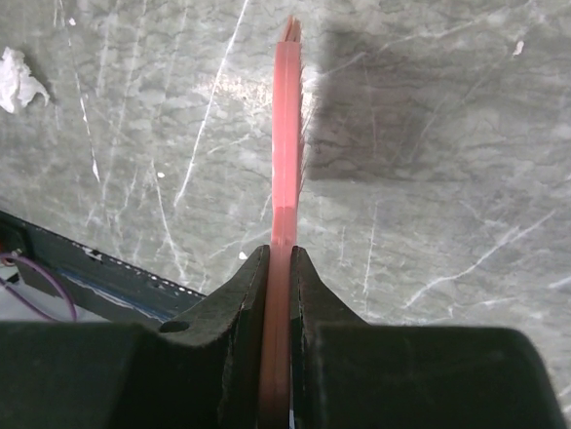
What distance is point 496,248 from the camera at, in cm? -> It's 25.5 cm away.
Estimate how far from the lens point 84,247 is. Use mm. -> The depth is 474 mm.
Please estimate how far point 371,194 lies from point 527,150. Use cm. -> Approximately 10.0 cm.
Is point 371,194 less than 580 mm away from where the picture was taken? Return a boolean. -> true
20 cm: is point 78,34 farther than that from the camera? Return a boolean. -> true
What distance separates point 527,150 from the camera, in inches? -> Depth: 8.6 in.
